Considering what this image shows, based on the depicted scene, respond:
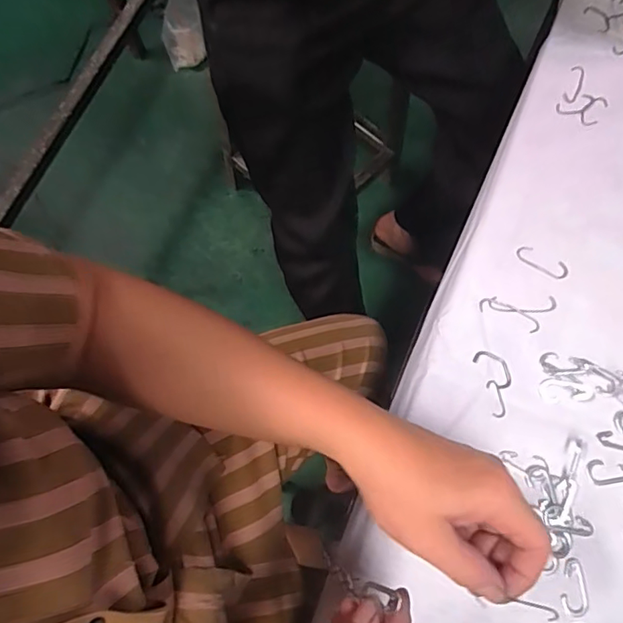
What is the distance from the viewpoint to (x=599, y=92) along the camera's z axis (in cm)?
50.2

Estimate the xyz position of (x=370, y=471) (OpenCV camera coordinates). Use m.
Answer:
(0.032, 0.087, 0.289)

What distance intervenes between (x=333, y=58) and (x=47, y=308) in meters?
0.51

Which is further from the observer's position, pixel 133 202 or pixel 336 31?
pixel 133 202

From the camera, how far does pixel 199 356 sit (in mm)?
328

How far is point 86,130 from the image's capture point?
1422 mm

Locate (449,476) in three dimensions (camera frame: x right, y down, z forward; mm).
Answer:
(72, 86, 274)

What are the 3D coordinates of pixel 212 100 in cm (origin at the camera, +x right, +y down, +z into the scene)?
(-26.6, -56.9, 146.1)

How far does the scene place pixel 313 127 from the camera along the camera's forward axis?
0.73 m

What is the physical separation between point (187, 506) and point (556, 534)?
26.7 cm

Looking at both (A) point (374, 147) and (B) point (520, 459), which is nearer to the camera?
(B) point (520, 459)

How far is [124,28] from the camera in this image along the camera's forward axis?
1.13 metres

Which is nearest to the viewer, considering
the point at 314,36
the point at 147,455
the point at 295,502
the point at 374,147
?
the point at 147,455

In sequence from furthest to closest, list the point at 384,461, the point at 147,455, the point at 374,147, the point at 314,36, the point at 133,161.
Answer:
the point at 133,161
the point at 374,147
the point at 314,36
the point at 147,455
the point at 384,461

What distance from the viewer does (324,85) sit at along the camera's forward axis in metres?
0.68

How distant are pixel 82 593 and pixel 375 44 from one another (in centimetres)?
65.3

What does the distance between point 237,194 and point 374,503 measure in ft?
3.79

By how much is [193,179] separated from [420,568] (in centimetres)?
118.0

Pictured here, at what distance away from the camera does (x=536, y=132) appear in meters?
0.49

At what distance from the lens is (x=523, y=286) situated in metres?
0.44

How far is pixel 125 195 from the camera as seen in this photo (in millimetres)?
1351

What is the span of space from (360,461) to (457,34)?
0.64m

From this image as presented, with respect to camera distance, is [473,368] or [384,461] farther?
[473,368]
